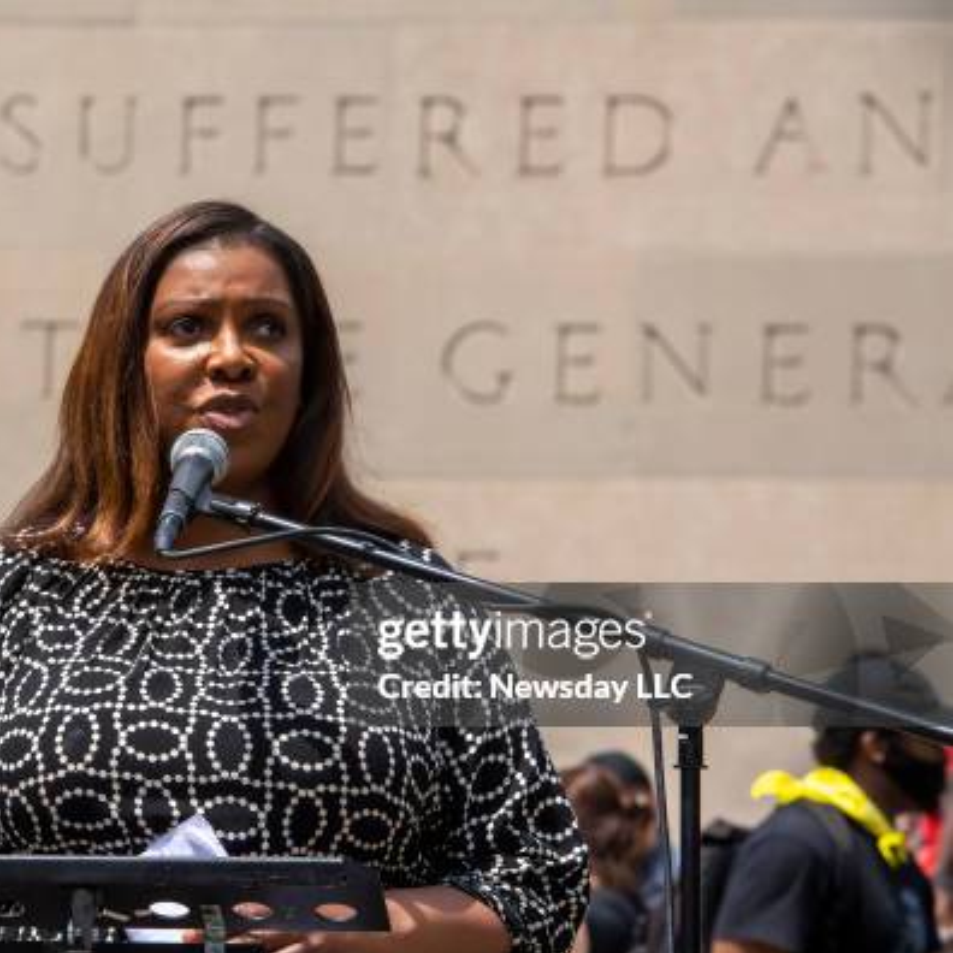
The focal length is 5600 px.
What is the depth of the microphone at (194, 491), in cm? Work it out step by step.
Opposite edges: (193, 429), (169, 554)
Real span parallel to the image plane ≈ 16.4 cm
Apparent span = sqrt((193 - 169)^2 + (554 - 429)^2) = 127 px
Distance = focal length * real span / apparent span = 5600 * 16.4 / 127 = 723.1 cm
